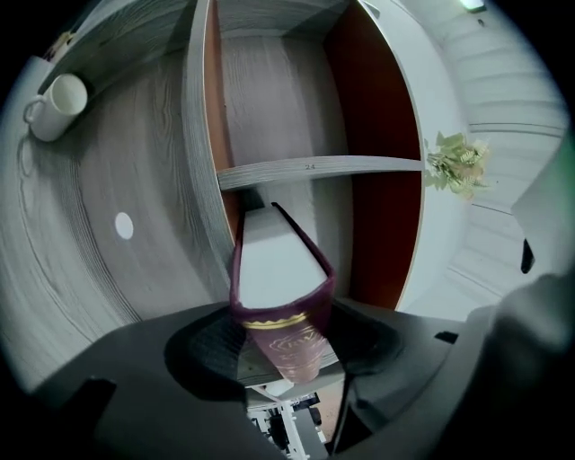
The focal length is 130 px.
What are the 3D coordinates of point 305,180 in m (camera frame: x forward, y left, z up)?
(0.203, -0.026, 0.077)

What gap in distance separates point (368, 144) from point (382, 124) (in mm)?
36

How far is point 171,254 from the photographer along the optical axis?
0.18 m

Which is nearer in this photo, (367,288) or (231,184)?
(231,184)

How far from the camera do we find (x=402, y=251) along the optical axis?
0.16 m

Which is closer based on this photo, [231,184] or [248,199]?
[231,184]

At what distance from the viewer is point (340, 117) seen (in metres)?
0.19

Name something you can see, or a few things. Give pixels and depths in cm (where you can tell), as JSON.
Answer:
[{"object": "shelf", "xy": [314, 166], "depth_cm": 8.3}, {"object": "maroon book", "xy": [276, 266]}]

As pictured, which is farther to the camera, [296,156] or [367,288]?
[367,288]

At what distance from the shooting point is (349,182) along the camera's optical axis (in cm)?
22.3

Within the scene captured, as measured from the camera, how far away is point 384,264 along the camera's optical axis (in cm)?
19.3

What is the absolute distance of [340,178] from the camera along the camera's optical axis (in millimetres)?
216

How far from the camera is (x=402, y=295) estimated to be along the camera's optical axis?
6.55 inches

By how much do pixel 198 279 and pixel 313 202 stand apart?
236 mm

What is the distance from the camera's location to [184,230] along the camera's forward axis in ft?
0.58

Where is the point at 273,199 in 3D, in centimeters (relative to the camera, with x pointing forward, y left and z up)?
(19.8, 2.2, 4.6)

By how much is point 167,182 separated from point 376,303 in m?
0.41

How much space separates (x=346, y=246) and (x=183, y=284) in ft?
1.03
